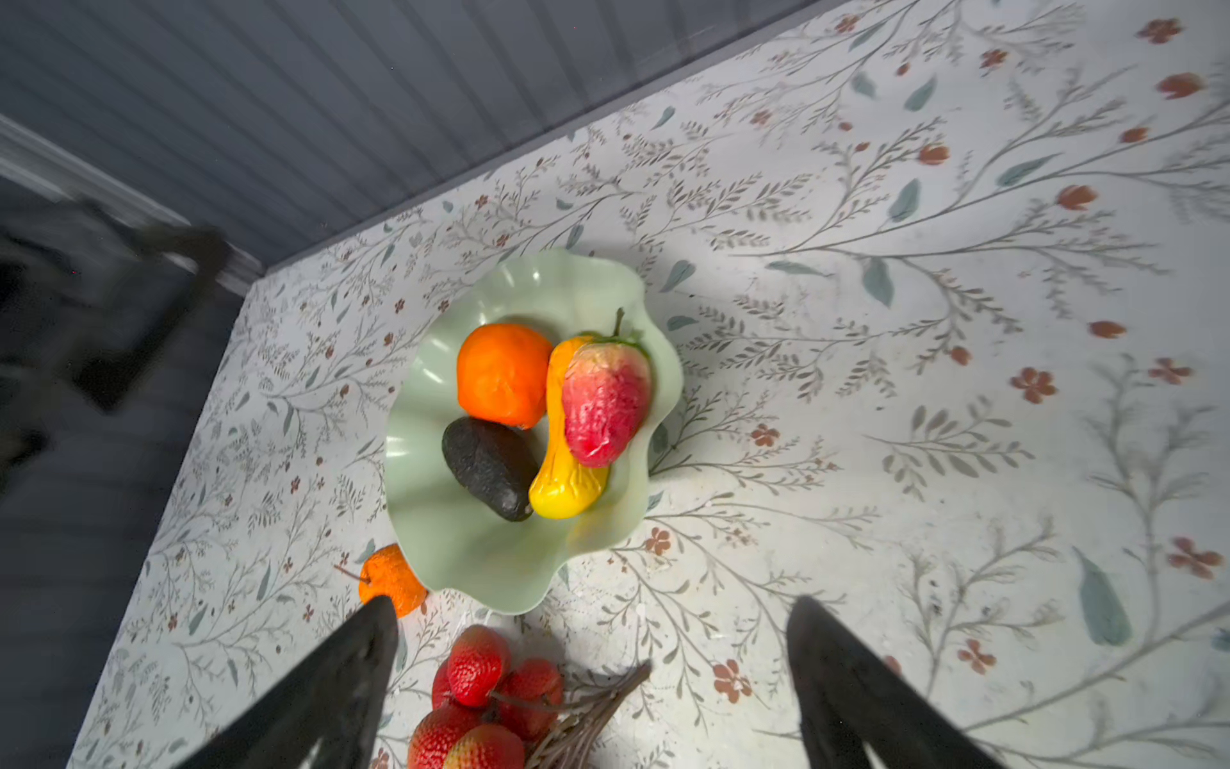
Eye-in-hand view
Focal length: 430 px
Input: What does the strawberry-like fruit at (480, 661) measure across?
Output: 32 millimetres
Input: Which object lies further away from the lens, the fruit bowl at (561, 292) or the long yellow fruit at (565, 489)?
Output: the fruit bowl
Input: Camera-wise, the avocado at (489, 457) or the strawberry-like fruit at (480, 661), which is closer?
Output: the strawberry-like fruit
